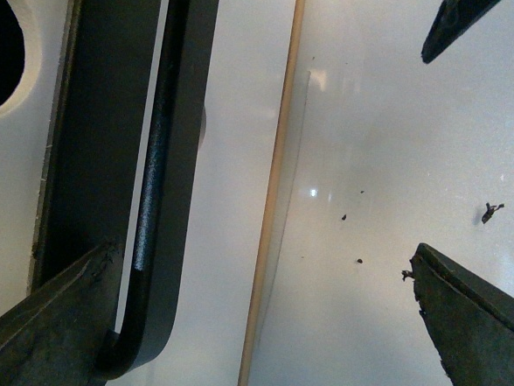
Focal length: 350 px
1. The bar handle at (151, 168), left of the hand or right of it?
Left.
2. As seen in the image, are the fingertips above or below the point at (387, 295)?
Above.
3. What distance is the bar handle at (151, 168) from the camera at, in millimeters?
~81 mm.
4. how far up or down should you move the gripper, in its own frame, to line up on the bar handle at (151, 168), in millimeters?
31 mm up.
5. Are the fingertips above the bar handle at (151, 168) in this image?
No.
